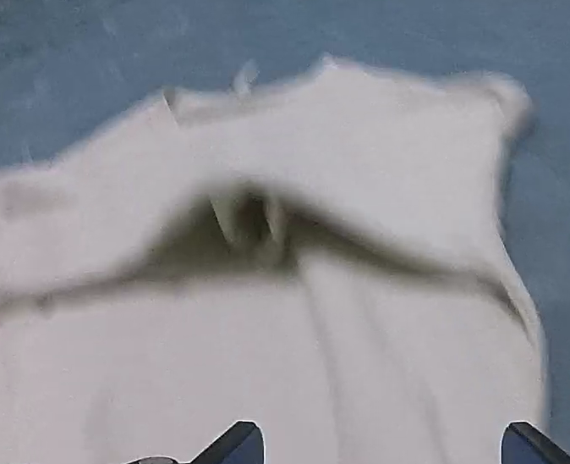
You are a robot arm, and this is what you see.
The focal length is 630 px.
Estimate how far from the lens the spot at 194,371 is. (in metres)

Depth: 0.358 m.

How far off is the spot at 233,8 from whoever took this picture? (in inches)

The camera is 34.5 in from the spot at 233,8.

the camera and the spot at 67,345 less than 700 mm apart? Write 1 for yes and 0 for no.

1

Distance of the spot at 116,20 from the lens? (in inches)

38.9 in.

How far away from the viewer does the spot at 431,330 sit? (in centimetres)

About 33.7 cm.

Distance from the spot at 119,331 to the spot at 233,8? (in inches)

approx 24.0 in

